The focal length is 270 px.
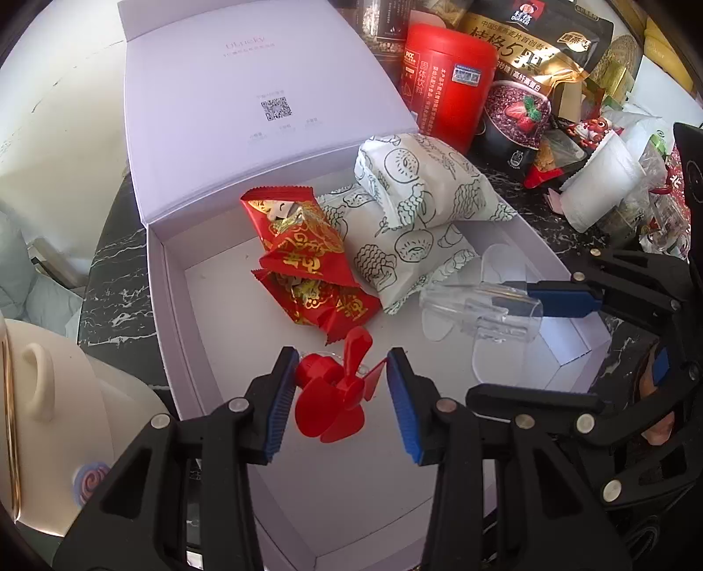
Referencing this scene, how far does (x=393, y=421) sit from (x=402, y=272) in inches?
3.41

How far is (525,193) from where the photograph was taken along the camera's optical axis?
10.40 inches

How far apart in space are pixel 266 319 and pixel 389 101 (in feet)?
0.65

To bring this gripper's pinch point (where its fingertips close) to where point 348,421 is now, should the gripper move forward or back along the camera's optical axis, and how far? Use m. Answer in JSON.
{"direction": "back", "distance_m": 0.027}

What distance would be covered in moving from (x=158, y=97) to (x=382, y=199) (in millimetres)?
189

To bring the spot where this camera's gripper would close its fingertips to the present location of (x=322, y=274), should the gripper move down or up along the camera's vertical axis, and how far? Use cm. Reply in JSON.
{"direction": "up", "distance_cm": 3.8}

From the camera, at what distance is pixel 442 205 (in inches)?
5.40

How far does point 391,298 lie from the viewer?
0.15 m

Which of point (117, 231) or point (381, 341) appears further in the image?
point (117, 231)

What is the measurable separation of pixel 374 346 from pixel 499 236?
123 millimetres

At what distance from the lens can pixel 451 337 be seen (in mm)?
166

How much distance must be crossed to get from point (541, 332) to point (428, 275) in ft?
0.36

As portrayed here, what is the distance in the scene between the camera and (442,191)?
0.444 ft

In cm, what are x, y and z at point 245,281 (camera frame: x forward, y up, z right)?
(18.1, 0.0, -6.8)

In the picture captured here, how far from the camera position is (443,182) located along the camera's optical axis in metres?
0.14

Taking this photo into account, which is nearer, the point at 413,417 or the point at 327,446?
the point at 413,417

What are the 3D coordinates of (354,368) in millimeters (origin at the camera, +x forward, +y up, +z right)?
(98, -33, 4)

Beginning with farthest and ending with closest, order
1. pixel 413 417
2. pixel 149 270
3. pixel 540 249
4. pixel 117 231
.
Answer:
pixel 117 231, pixel 540 249, pixel 149 270, pixel 413 417

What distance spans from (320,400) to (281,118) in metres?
0.18

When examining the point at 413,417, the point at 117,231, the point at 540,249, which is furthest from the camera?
the point at 117,231

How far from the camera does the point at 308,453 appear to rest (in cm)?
12.8

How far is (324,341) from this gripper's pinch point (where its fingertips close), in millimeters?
33

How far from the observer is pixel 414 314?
6.81 inches

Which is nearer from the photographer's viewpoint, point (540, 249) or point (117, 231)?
point (540, 249)

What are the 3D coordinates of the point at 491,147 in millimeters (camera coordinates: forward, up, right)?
(274, 170, 188)

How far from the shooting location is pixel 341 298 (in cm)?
14.4

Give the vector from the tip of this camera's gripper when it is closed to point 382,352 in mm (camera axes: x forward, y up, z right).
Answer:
(29, -9, 24)
